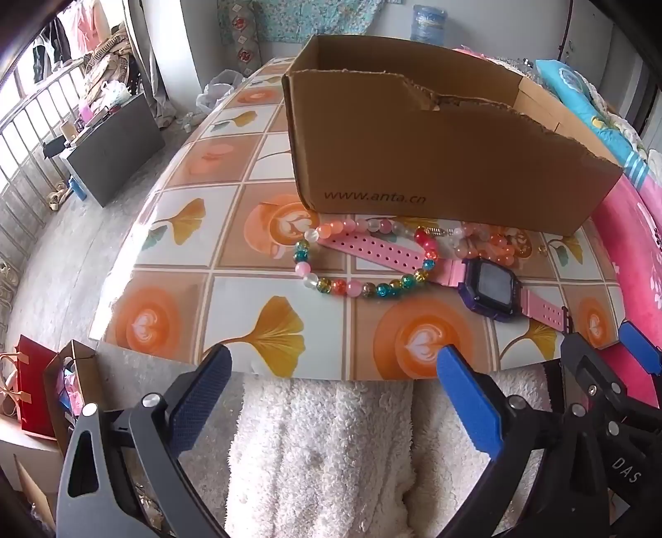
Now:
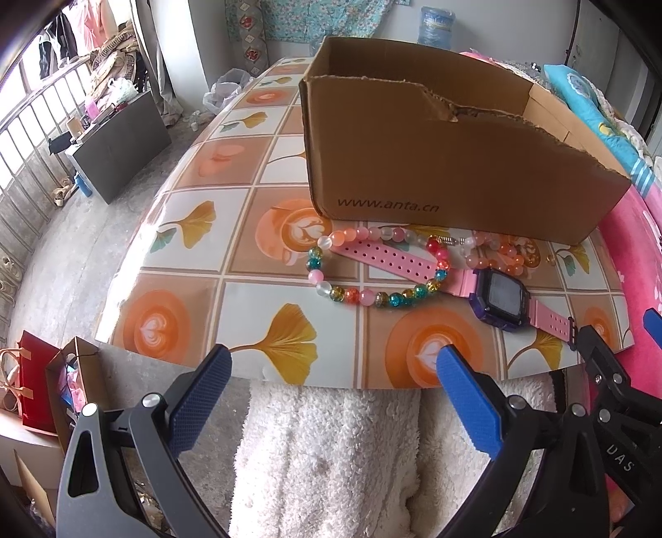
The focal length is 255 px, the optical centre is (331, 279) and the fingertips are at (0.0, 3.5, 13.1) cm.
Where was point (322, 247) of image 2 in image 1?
[309, 240]
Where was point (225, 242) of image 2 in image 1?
[214, 238]
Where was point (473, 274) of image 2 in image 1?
[462, 264]
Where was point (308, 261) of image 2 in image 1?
[295, 254]
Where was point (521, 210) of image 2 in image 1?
[510, 200]
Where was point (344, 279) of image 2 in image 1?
[331, 271]
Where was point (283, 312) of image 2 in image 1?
[271, 305]
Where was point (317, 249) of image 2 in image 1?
[304, 242]
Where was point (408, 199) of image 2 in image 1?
[395, 191]
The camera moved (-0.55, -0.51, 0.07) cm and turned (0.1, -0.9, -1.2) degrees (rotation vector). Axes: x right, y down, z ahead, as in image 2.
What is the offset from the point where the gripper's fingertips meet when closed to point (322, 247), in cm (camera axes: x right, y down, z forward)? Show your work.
Match in image 1: (309, 240)
Lens distortion: small
Corrected for the turn = (309, 240) rotated by (-0.1, 0.9, 1.2) degrees = (314, 240)
Parallax in x = 314 - 322 = -8 px, too small to triangulate
Estimated depth ≈ 17.8 cm
Right of the camera = (x - centre x) · depth / focal length = (322 - 331) · 17.8 / 255 = -0.6 cm
Down from the camera = (y - centre y) · depth / focal length = (247 - 279) · 17.8 / 255 = -2.2 cm
From the fingertips = (right, down, depth) - fingertips = (-0.6, -2.2, 17.8) - (0.0, 3.5, 13.1) = (-0.6, -5.7, 4.7) cm
Would the fingertips close on that exact spot? no
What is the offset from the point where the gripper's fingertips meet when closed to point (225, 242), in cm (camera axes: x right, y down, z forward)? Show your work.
Match in image 1: (214, 238)
Lens distortion: small
Corrected for the turn = (214, 238) rotated by (-0.1, 0.9, 1.2) degrees = (220, 236)
Parallax in y = 236 - 242 = -6 px, too small to triangulate
Estimated depth ≈ 19.0 cm
Right of the camera ≈ -8.5 cm
Down from the camera ≈ -2.9 cm
From the fingertips = (right, down, depth) - fingertips = (-8.5, -2.9, 19.0) - (0.0, 3.5, 13.1) = (-8.5, -6.4, 5.9) cm
Would the fingertips close on that exact spot? no
